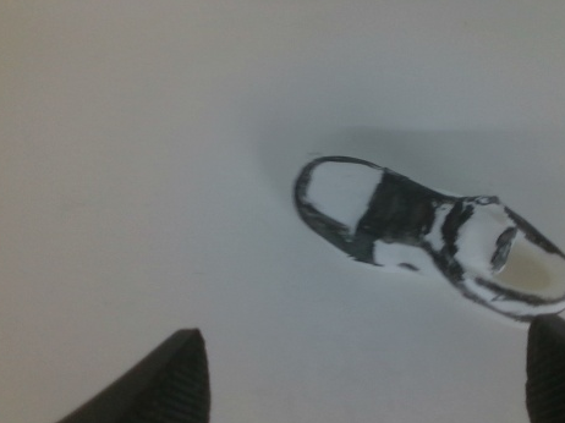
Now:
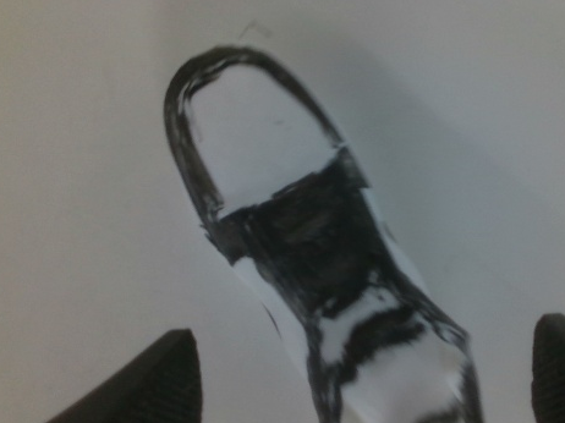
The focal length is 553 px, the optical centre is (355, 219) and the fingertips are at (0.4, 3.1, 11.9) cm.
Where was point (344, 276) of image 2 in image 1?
[422, 213]
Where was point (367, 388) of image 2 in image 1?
[465, 248]
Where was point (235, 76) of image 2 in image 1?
[318, 171]
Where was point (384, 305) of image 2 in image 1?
[447, 210]
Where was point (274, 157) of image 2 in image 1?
[355, 191]
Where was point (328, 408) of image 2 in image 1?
[454, 269]
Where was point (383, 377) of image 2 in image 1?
[468, 238]
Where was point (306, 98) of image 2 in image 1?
[352, 160]
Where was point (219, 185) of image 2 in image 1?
[342, 220]
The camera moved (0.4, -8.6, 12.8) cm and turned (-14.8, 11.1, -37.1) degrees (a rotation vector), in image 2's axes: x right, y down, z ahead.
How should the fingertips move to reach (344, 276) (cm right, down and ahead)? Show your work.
In image 1: (422, 213)
Lens distortion: small
With the camera's turn undone = (422, 213) rotated by (14.8, -11.1, 37.1) degrees = (357, 86)
Disparity in y = 86 − 276 = -190 px
Pixels from centre = 86 − 219 = -133 px
Depth = (focal length × move down − pixels from centre × move ahead) / disparity = (553 × (-8.6) − (-133) × 12.8) / (-190) = (-4755.8 − (-1702.4)) / (-190) = -3053.4 / (-190) = 16.1 cm
Right of the camera = (x − centre x) × depth / focal length = (344 − 355) × 16.1 / 553 = -0.3 cm
Down from the camera = (y − centre y) × depth / focal length = (276 − 219) × 16.1 / 553 = 1.7 cm
Offset = (right, down, depth) − fingertips = (-0.3, 1.7, 16.1) − (0.4, 3.1, 11.9) = (-0.7, -1.4, 4.2) cm
Between the fingers? no
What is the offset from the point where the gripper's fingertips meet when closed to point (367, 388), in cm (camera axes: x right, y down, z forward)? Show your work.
In image 1: (465, 248)
Lens distortion: small
With the camera's turn undone = (465, 248) rotated by (14.8, -11.1, 37.1) degrees = (369, 141)
Disparity in y = 141 − 388 = -247 px
Pixels from centre = 141 − 219 = -78 px
Depth = (focal length × move down − pixels from centre × move ahead) / disparity = (553 × (-8.6) − (-78) × 12.8) / (-247) = (-4755.8 − (-998.4)) / (-247) = -3757.4 / (-247) = 15.2 cm
Right of the camera = (x − centre x) × depth / focal length = (367 − 355) × 15.2 / 553 = 0.3 cm
Down from the camera = (y − centre y) × depth / focal length = (388 − 219) × 15.2 / 553 = 4.6 cm
Offset = (right, down, depth) − fingertips = (0.3, 4.6, 15.2) − (0.4, 3.1, 11.9) = (-0.1, 1.5, 3.3) cm
Between the fingers? no
